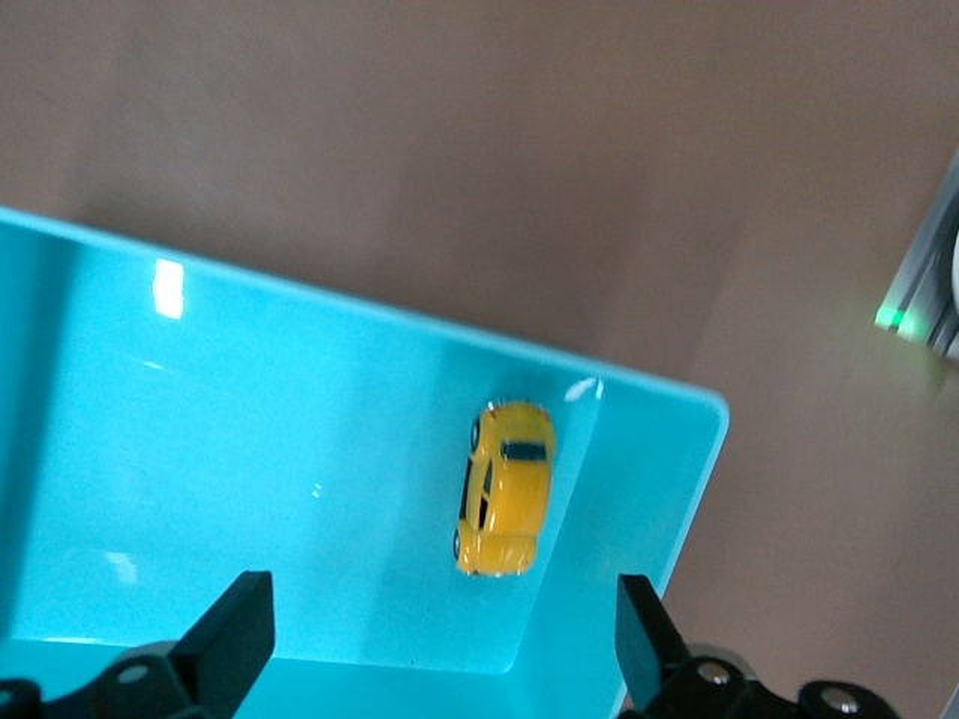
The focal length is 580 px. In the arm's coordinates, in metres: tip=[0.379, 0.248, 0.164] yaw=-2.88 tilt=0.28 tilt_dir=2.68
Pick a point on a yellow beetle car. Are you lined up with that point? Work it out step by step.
Yellow beetle car: at (507, 483)
Going straight down, the gripper lands at: (401, 399)
Offset right in the picture ≈ 0.049 m
Offset up in the picture ≈ -0.036 m
Picture right, in the arm's axes = (cos(yaw), sin(yaw)) = (cos(-2.88), sin(-2.88)) = (-0.966, -0.259)
Picture up, in the arm's axes = (-sin(yaw), cos(yaw)) = (0.259, -0.966)
Move = offset right × picture right + offset up × picture up = 0.049 × (-0.966, -0.259) + (-0.036) × (0.259, -0.966) = (-0.057, 0.022) m
Target = tip + move = (0.379, 0.248) + (-0.057, 0.022) = (0.322, 0.270) m
Distance to move = √((-0.057)² + 0.022²) = 0.061 m
Lined up (within 0.02 m)? 0.061 ≥ 0.02, so no
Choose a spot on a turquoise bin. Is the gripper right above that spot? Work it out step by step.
Turquoise bin: at (212, 420)
Going straight down, the gripper lands at: (401, 399)
Offset right in the picture ≈ -0.100 m
Offset up in the picture ≈ -0.002 m
Picture right, in the arm's axes = (cos(yaw), sin(yaw)) = (cos(-2.88), sin(-2.88)) = (-0.966, -0.259)
Picture up, in the arm's axes = (-sin(yaw), cos(yaw)) = (0.259, -0.966)
Move = offset right × picture right + offset up × picture up = -0.100 × (-0.966, -0.259) + (-0.002) × (0.259, -0.966) = (0.096, 0.028) m
Target = tip + move = (0.379, 0.248) + (0.096, 0.028) = (0.475, 0.276) m
Distance to move = √(0.096² + 0.028²) = 0.100 m
Lined up (within 0.02 m)? 0.100 ≥ 0.02, so no
